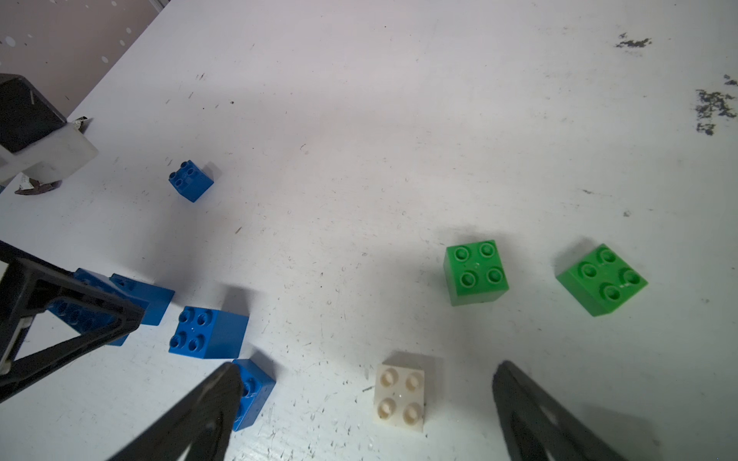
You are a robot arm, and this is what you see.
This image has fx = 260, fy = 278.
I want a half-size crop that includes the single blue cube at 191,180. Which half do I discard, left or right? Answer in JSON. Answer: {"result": "right"}
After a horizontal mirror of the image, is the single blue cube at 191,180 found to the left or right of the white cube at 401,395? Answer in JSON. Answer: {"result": "right"}
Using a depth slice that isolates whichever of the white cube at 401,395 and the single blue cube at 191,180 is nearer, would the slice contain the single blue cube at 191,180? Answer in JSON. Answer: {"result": "no"}
